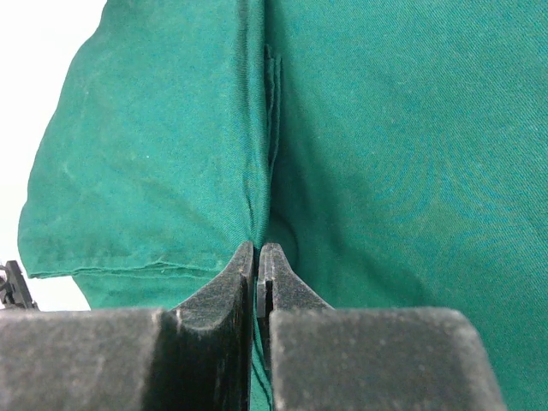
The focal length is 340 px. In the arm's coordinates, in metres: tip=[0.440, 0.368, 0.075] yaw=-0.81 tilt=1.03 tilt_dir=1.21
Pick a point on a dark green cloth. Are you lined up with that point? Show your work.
Dark green cloth: at (406, 107)
Where the gripper would land if it went straight down: (311, 240)
Error right in the picture ≈ 0.051 m
Error up in the picture ≈ 0.066 m
Picture right, in the arm's axes = (cos(yaw), sin(yaw)) = (cos(-0.81), sin(-0.81)) = (0.689, -0.724)
Picture up, in the arm's axes = (-sin(yaw), cos(yaw)) = (0.724, 0.689)
Move = error right * picture right + error up * picture up = 0.051 * (0.689, -0.724) + 0.066 * (0.724, 0.689) = (0.083, 0.009) m
New position = tip + move = (0.440, 0.368) + (0.083, 0.009) = (0.523, 0.377) m
Length of the move = sqrt(0.083^2 + 0.009^2) = 0.083 m
Lined up (within 0.02 m)? 0.083 >= 0.02, so no
